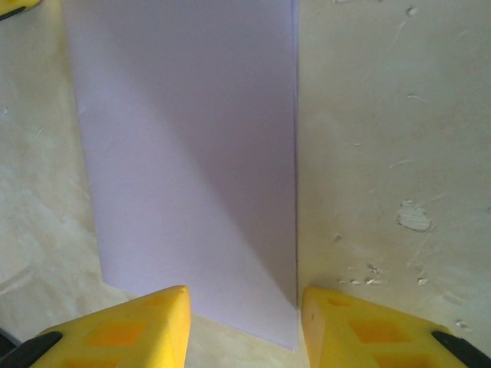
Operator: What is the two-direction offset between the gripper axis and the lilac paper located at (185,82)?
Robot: Left: 2.0 centimetres and up: 6.1 centimetres
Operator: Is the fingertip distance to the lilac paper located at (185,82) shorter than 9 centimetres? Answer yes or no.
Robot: Yes
